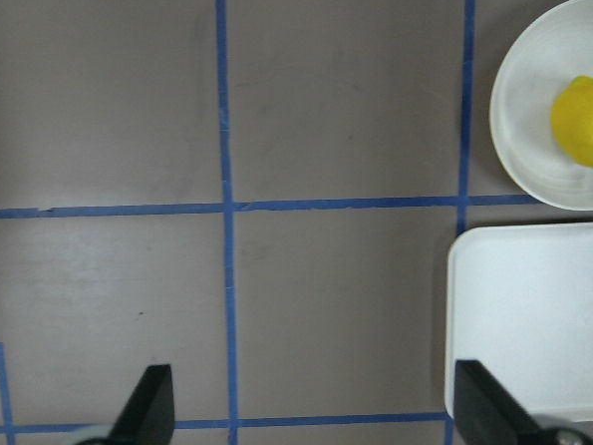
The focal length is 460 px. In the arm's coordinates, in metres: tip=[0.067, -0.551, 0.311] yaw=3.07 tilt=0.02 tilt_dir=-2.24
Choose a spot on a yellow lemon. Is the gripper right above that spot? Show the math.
Yellow lemon: pixel (571, 113)
Spot straight below the gripper: (285, 233)
Error right in the image ≈ 0.255 m
Error up in the image ≈ 0.111 m
Image right, in the arm's axes = (cos(yaw), sin(yaw)) = (cos(3.07), sin(3.07)) = (-0.997, 0.072)
Image up, in the arm's axes = (-sin(yaw), cos(yaw)) = (-0.072, -0.997)
Move = error right * image right + error up * image up = 0.255 * (-0.997, 0.072) + 0.111 * (-0.072, -0.997) = (-0.262, -0.092) m
Target = tip + move = (0.067, -0.551) + (-0.262, -0.092) = (-0.195, -0.643) m
Length of the move = sqrt((-0.262)^2 + (-0.092)^2) = 0.278 m
Lined up (within 0.02 m)? 0.278 >= 0.02, so no
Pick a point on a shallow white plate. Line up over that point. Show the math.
Shallow white plate: pixel (551, 53)
Spot straight below the gripper: (285, 233)
Error right in the image ≈ 0.259 m
Error up in the image ≈ 0.172 m
Image right, in the arm's axes = (cos(yaw), sin(yaw)) = (cos(3.07), sin(3.07)) = (-0.997, 0.072)
Image up, in the arm's axes = (-sin(yaw), cos(yaw)) = (-0.072, -0.997)
Move = error right * image right + error up * image up = 0.259 * (-0.997, 0.072) + 0.172 * (-0.072, -0.997) = (-0.271, -0.153) m
Target = tip + move = (0.067, -0.551) + (-0.271, -0.153) = (-0.204, -0.704) m
Length of the move = sqrt((-0.271)^2 + (-0.153)^2) = 0.311 m
Lined up before moving (within 0.02 m)? 0.311 >= 0.02, so no
